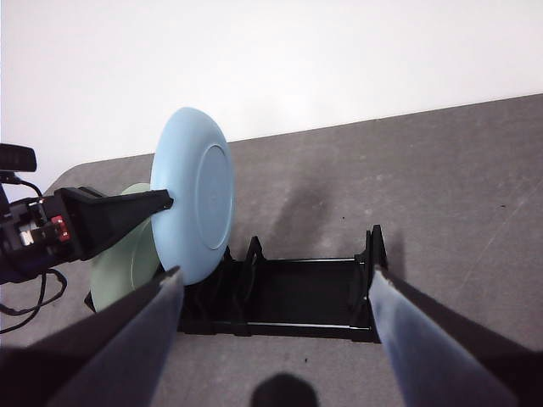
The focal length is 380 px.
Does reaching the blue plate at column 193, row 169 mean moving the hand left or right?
left

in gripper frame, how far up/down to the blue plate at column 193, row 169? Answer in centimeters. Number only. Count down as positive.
3.3

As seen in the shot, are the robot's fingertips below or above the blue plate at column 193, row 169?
below

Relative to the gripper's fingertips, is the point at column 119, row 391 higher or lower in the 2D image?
lower

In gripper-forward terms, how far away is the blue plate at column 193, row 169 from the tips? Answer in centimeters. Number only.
24.6

